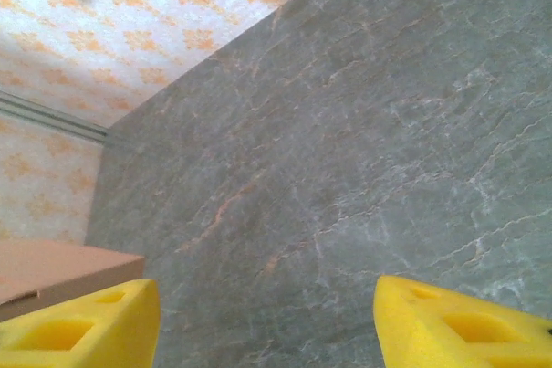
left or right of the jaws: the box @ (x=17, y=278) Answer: left
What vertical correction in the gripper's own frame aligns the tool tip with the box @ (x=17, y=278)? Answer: 2.3 inches down.
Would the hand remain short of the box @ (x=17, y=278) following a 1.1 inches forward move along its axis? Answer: Yes.
